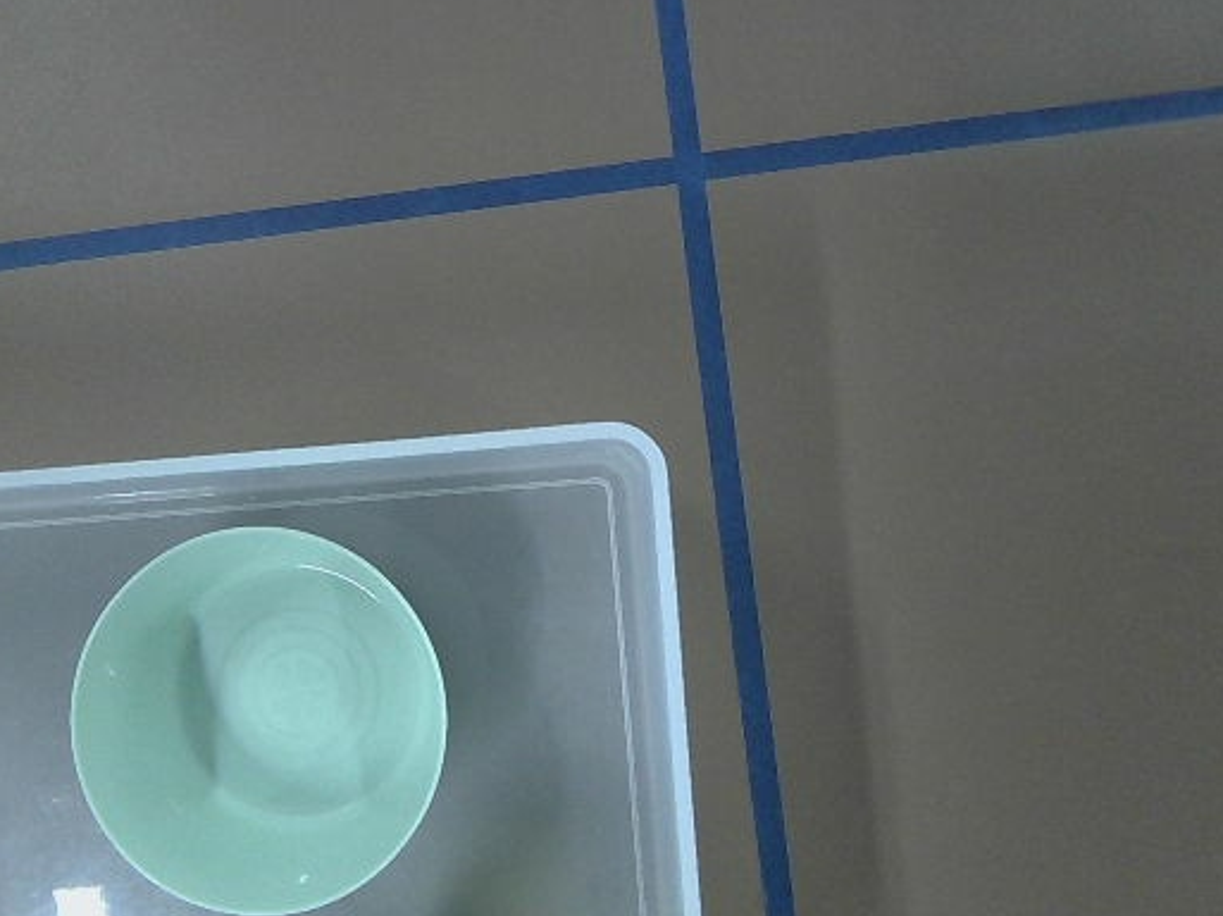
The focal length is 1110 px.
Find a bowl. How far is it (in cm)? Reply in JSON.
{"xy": [258, 716], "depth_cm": 39.0}
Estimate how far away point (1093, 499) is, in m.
0.378
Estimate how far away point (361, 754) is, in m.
0.388
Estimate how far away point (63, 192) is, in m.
0.404
